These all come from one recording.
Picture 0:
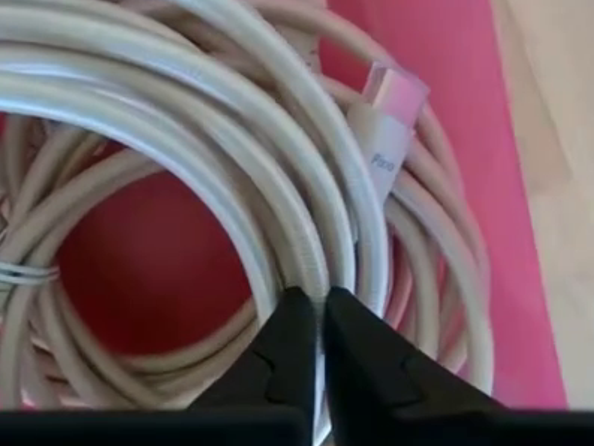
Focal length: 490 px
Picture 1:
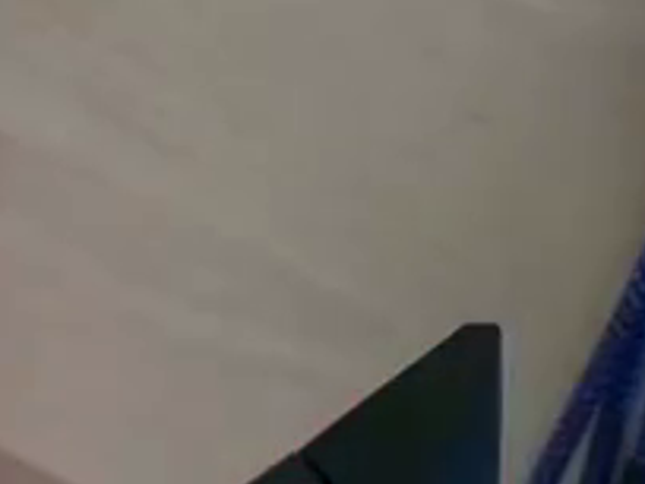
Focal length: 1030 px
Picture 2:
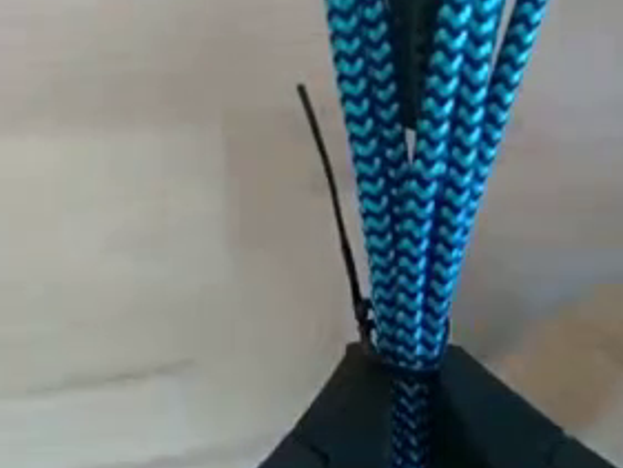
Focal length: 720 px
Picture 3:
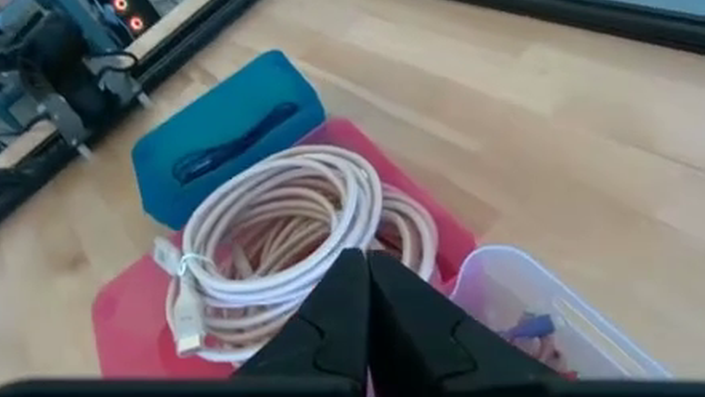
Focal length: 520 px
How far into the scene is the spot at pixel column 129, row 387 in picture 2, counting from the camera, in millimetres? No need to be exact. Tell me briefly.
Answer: Roughly 201 mm from the viewpoint.
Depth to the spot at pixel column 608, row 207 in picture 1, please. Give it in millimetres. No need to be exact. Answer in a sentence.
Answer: It's 133 mm away.
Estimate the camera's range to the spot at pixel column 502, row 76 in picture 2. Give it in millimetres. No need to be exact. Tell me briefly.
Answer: Roughly 83 mm from the viewpoint.
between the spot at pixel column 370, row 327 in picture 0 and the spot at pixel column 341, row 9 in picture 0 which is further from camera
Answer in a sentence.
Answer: It would be the spot at pixel column 341, row 9 in picture 0.
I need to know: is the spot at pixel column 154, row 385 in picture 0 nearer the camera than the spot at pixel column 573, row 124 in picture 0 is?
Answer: Yes.
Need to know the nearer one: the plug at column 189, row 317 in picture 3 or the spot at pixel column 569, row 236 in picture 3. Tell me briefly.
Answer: Closer: the plug at column 189, row 317 in picture 3
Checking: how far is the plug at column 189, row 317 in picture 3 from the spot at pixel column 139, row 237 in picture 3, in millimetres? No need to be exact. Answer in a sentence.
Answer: I get 260 mm.
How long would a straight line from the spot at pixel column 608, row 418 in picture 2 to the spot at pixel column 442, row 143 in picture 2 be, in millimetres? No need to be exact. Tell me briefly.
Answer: Just about 155 mm.
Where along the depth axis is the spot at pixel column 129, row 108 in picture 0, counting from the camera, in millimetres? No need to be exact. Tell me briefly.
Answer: Maybe 91 mm.
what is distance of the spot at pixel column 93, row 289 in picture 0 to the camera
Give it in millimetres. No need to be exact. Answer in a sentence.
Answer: It's about 158 mm away.
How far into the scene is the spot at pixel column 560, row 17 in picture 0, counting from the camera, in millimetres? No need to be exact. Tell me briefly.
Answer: Looks like 161 mm.
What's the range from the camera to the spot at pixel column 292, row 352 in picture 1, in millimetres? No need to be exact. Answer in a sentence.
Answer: The spot at pixel column 292, row 352 in picture 1 sits about 156 mm away.
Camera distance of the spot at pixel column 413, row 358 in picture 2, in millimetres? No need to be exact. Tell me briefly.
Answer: 90 mm from the camera.
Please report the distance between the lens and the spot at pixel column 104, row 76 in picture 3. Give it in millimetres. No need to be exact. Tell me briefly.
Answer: 694 mm, roughly.
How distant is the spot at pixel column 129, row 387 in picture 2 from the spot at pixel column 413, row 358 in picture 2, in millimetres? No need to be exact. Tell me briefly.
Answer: 130 mm or so.
